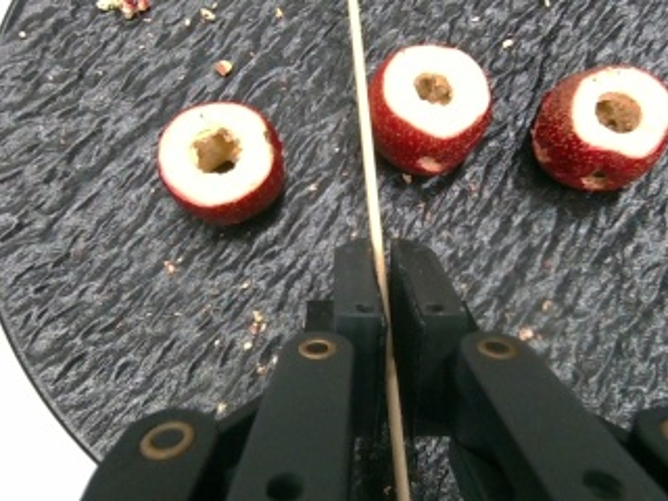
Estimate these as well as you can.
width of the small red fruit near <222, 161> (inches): 1.1
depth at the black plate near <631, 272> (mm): 115
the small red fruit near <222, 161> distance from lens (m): 0.111
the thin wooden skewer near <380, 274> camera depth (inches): 3.6
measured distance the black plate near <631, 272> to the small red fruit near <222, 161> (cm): 10.7
